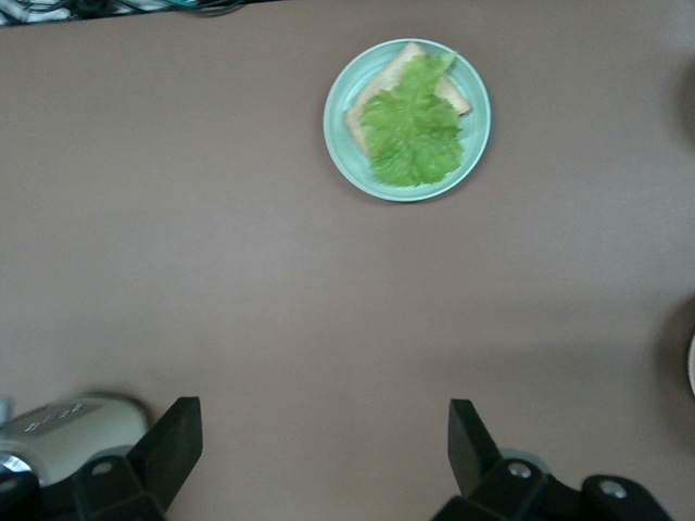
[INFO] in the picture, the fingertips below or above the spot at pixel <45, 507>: above
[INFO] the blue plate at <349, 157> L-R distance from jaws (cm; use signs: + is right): 0.7
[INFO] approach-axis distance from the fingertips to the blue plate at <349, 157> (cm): 36.7
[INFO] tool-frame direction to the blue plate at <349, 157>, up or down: up
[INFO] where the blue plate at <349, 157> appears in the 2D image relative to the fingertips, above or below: above
